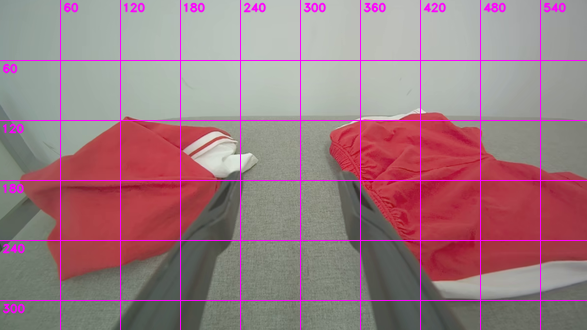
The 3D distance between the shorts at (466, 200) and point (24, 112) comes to 99.0cm.
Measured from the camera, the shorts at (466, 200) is 26.1cm away.
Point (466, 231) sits 21.8cm from the camera.
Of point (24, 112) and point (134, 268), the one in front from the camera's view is point (134, 268).
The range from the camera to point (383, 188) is 23.1cm.
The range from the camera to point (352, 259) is 21.9cm.
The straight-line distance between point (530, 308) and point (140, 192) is 34.2cm.
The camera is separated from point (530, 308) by 19.6cm.
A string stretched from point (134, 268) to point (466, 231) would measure 29.4cm.
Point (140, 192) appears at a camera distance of 20.8cm.
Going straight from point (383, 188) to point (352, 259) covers 7.0cm.
